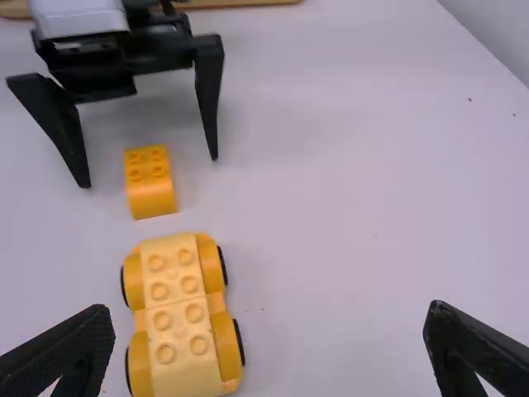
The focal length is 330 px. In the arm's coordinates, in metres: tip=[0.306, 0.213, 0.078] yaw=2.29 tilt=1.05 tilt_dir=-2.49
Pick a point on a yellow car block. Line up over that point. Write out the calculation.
Yellow car block: at (184, 351)
Spot straight below the gripper: (247, 371)
Offset right in the picture ≈ -0.033 m
Offset up in the picture ≈ 0.003 m
Picture right, in the arm's axes = (cos(yaw), sin(yaw)) = (cos(2.29), sin(2.29)) = (-0.659, 0.752)
Picture up, in the arm's axes = (-sin(yaw), cos(yaw)) = (-0.752, -0.659)
Move = offset right × picture right + offset up × picture up = -0.033 × (-0.659, 0.752) + 0.003 × (-0.752, -0.659) = (0.019, -0.027) m
Target = tip + move = (0.306, 0.213) + (0.019, -0.027) = (0.325, 0.186) m
Length of the move = √(0.019² + (-0.027)²) = 0.033 m
Lined up before the move (within 0.02 m)? 0.033 ≥ 0.02, so no
